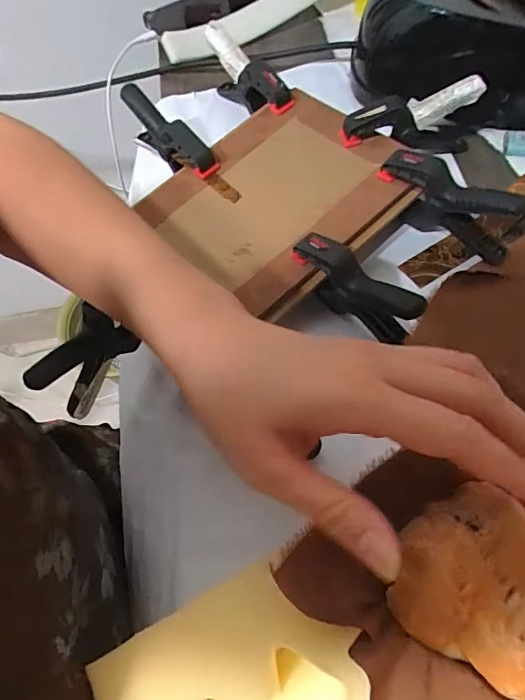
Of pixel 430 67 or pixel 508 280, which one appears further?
pixel 430 67

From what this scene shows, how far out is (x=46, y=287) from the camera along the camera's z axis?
1.05m

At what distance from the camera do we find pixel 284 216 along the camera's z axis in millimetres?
367

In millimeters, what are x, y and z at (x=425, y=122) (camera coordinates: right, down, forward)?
(130, -182, 378)

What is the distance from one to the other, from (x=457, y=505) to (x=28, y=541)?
0.630 feet

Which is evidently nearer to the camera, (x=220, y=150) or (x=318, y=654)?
(x=318, y=654)

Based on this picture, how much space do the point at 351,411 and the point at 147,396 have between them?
0.776ft

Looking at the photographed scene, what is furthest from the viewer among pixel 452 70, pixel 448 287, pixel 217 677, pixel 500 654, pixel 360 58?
pixel 360 58

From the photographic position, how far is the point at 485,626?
0.20 meters

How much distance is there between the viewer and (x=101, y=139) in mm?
611

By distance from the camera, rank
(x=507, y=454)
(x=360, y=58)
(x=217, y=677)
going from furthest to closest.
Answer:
1. (x=360, y=58)
2. (x=217, y=677)
3. (x=507, y=454)

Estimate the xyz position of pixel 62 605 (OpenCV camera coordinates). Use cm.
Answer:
(-8.9, 11.4, 21.2)

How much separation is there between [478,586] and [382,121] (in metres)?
0.33

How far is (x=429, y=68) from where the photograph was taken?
0.41 m

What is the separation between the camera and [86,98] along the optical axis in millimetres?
563

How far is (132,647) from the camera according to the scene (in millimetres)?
227

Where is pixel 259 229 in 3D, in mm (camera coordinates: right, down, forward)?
(-3, -93, 366)

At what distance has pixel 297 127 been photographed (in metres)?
0.41

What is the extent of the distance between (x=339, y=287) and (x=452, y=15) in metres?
0.26

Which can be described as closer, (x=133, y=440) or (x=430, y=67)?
(x=133, y=440)

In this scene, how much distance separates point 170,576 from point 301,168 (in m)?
0.32

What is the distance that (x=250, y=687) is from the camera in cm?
21.6

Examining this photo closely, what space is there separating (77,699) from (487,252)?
373 mm
